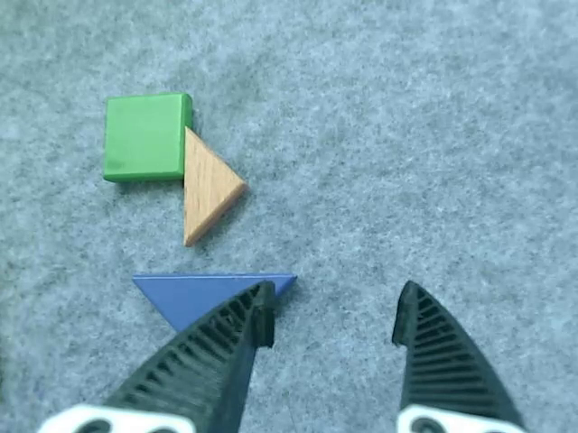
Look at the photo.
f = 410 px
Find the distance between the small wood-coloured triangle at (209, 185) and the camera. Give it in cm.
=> around 16.1 centimetres
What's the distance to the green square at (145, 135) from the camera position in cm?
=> around 16.7 centimetres
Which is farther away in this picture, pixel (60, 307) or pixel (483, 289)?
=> pixel (60, 307)
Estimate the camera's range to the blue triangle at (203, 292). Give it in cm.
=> around 15.6 centimetres
